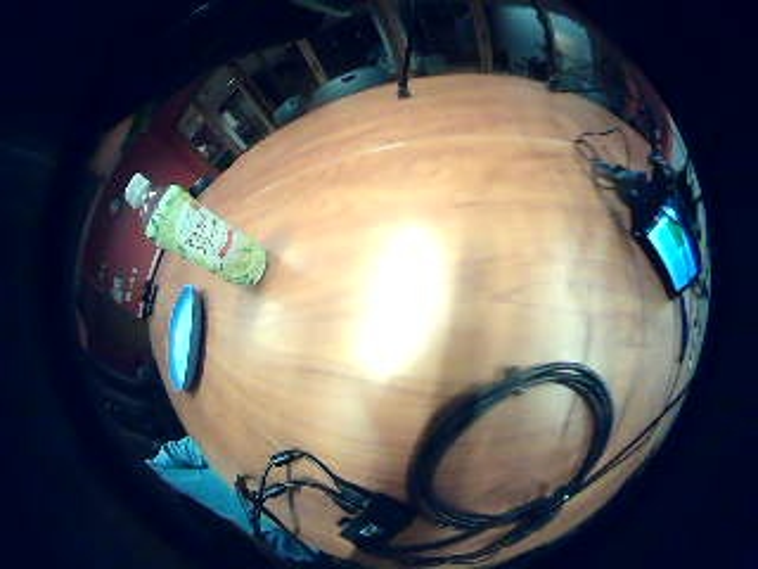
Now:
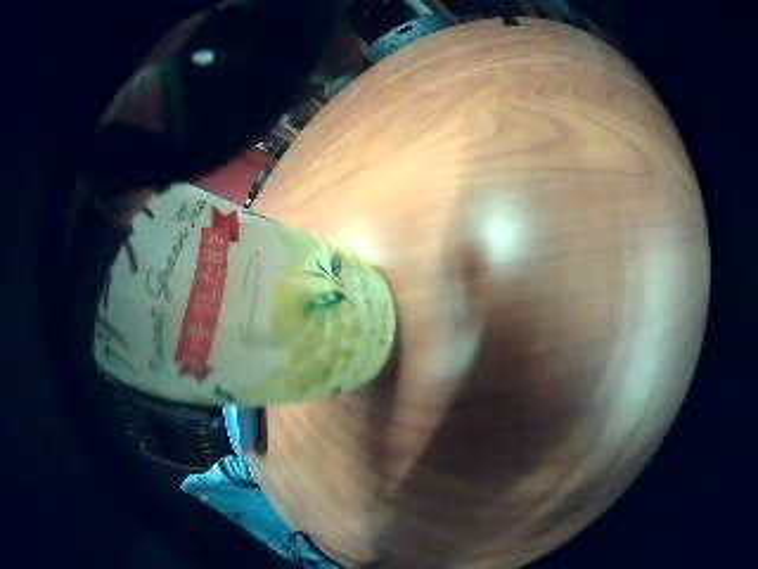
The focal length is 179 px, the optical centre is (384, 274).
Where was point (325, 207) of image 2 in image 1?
[254, 229]
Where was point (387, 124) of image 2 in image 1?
[285, 193]
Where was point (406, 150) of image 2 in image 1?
[285, 211]
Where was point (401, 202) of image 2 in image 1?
[277, 231]
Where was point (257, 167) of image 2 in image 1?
[201, 175]
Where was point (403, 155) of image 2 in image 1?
[283, 213]
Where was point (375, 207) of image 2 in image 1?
[270, 231]
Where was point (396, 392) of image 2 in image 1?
[265, 280]
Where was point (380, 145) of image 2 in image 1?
[279, 205]
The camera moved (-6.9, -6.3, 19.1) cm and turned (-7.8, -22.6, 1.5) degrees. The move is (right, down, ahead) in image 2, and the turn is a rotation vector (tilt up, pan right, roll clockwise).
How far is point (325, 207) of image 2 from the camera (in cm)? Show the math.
In image 1: (254, 229)
Lens distortion: too large to triangulate
Estimated depth ≈ 13.8 cm
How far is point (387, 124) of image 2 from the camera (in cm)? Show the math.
In image 1: (285, 193)
Lens distortion: too large to triangulate
Estimated depth ≈ 11.8 cm
